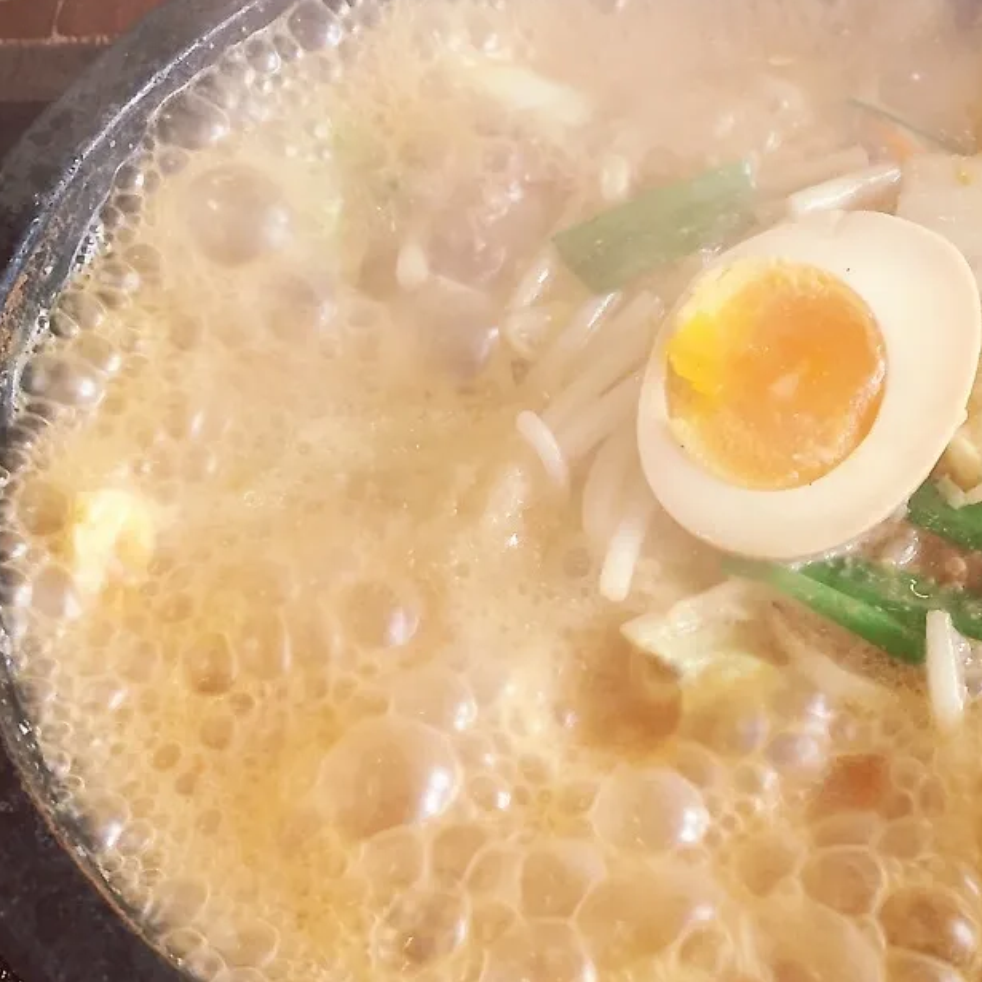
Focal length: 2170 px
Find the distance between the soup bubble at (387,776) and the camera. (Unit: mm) It's about 277 millimetres away.
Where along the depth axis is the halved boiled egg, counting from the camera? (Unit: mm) The halved boiled egg sits about 296 millimetres away.
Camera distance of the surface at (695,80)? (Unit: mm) That's 338 millimetres.
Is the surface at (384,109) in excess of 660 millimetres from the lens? No.
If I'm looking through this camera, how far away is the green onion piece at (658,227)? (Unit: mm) 316 millimetres, roughly.
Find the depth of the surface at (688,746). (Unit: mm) Roughly 284 millimetres from the viewpoint.
